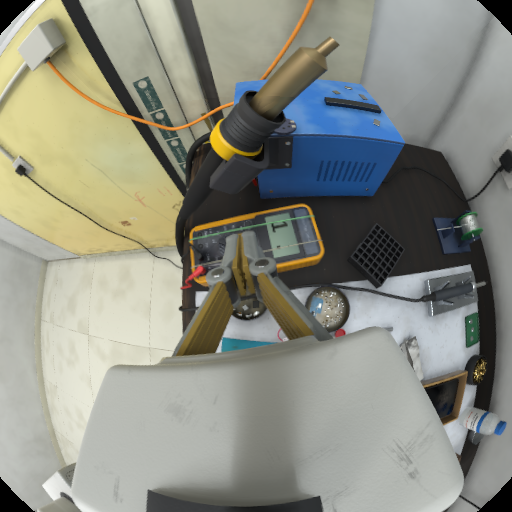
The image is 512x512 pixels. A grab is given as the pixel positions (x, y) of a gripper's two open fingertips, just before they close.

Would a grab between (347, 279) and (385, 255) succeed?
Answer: No

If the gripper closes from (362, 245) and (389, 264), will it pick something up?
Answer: No

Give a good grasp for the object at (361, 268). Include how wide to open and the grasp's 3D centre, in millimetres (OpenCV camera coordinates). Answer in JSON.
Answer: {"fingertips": [[356, 237], [394, 273]], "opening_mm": 86, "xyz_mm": [187, -1, 279]}

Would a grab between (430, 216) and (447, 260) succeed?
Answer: No

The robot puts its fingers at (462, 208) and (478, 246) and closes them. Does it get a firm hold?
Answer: Yes

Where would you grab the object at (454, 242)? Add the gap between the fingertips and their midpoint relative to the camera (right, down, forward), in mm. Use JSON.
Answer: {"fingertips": [[458, 209], [471, 247]], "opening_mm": 77, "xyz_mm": [390, -53, 234]}

